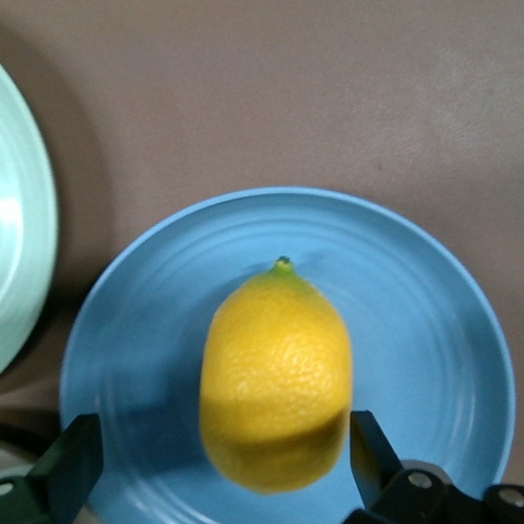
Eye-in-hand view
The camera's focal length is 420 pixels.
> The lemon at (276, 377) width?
5.5 centimetres
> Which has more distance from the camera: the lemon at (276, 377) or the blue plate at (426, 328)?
the blue plate
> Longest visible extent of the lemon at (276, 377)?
8.7 centimetres
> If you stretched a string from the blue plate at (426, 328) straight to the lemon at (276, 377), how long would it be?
8.2 centimetres
